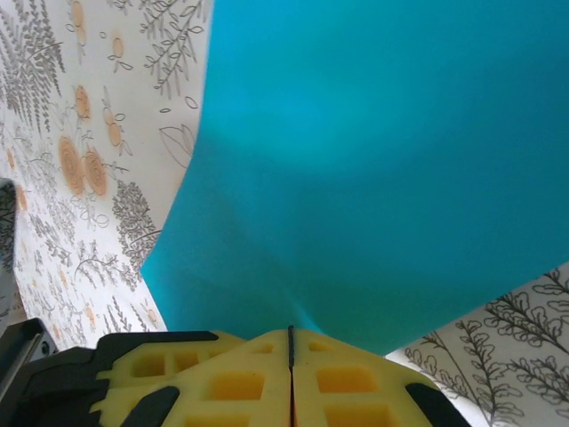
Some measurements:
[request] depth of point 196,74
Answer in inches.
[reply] 4.8 inches.
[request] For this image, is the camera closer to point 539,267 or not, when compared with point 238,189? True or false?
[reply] true
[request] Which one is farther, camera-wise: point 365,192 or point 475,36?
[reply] Probably point 365,192.
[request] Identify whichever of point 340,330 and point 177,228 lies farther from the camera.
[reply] Farther: point 177,228
